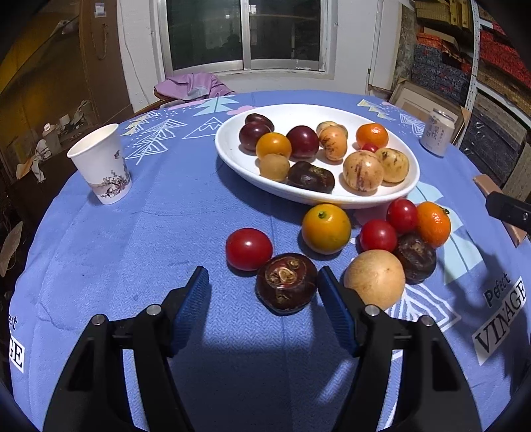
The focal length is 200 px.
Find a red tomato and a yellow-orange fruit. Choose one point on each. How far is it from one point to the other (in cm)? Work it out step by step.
Red tomato: at (249, 248), depth ≈ 13.0 cm
Yellow-orange fruit: at (326, 228), depth ≈ 13.3 cm
Offset in the image plane ≈ 5.3 cm
Depth offset = 13.3 - 13.0 = 0.3 cm
Straight-line distance = √(offset in the image plane² + depth offset²) = √(5.3² + 0.3²) = 5.3 cm
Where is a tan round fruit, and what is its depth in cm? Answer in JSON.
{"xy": [375, 278], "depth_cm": 10.7}
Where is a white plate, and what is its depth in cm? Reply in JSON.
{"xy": [232, 146], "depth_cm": 24.1}
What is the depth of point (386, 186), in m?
0.194
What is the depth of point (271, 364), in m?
0.101
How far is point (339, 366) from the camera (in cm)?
9.6
